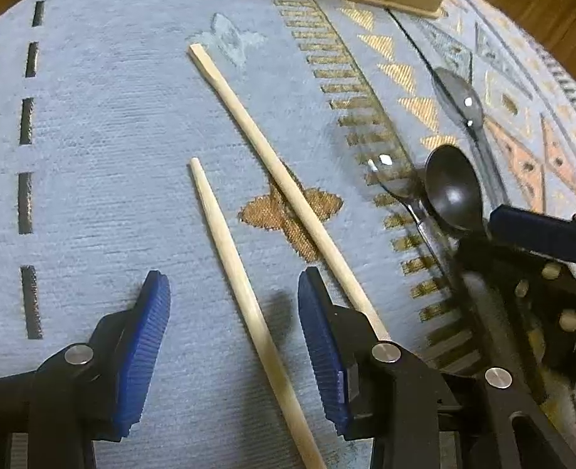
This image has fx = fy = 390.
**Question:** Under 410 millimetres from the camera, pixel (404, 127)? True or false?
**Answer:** True

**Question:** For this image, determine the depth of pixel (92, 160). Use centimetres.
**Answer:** 13.6 centimetres

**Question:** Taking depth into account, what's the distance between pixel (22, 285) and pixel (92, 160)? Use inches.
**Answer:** 2.2 inches

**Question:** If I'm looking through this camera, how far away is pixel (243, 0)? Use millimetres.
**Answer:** 200 millimetres

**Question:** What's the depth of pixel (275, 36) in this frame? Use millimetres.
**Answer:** 193 millimetres

